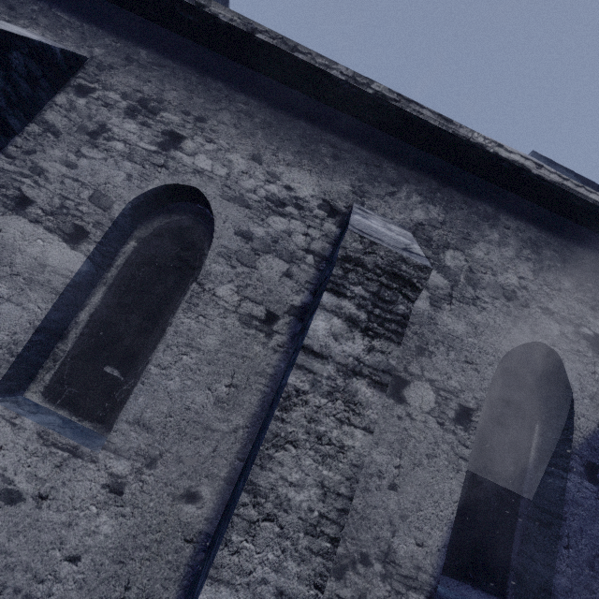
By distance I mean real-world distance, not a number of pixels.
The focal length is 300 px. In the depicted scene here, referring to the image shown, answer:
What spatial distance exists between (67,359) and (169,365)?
3.93 ft

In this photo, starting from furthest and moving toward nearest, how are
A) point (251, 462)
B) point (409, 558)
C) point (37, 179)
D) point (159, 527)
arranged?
1. point (37, 179)
2. point (409, 558)
3. point (159, 527)
4. point (251, 462)

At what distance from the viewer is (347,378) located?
1.95m

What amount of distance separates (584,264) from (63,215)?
19.7ft

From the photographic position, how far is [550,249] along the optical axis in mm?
3703

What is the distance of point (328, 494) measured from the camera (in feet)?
5.71

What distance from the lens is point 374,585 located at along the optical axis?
8.52ft

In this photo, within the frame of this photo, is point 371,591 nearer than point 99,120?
Yes

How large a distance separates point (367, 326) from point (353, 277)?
36cm

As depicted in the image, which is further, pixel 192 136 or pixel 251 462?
pixel 192 136

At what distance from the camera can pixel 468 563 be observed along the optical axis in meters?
3.04

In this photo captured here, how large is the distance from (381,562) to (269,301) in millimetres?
2568

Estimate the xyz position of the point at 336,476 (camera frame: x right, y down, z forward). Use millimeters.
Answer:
(219, 1050, 1773)

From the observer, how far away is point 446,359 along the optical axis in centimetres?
319

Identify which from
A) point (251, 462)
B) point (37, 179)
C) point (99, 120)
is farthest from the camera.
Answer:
point (99, 120)

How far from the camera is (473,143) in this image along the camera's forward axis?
3383 mm

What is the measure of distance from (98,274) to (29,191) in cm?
105

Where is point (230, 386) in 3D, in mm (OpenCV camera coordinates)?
(-657, 827, 2861)

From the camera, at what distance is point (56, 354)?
310 centimetres

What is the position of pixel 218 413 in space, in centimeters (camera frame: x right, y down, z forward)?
(-75, 106, 279)

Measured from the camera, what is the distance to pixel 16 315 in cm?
279

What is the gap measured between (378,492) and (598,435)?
8.18 feet
